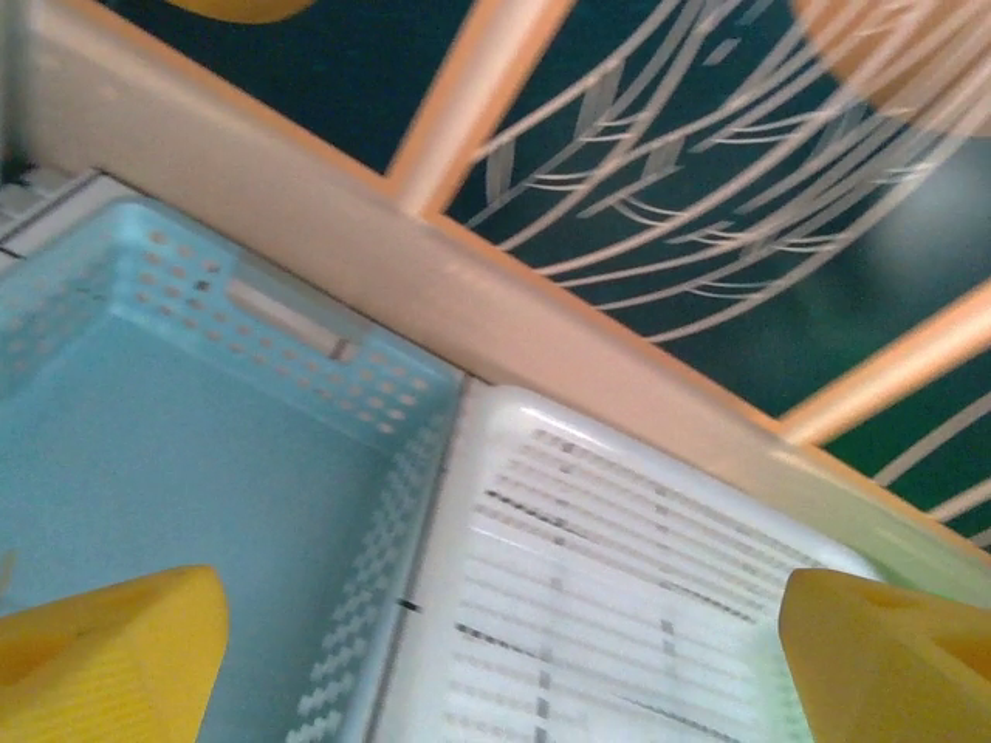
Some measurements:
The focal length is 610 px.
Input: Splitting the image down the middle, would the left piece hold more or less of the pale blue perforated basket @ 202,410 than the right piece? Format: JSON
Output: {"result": "more"}
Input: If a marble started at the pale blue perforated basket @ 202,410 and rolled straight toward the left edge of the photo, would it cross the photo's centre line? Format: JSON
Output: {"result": "no"}
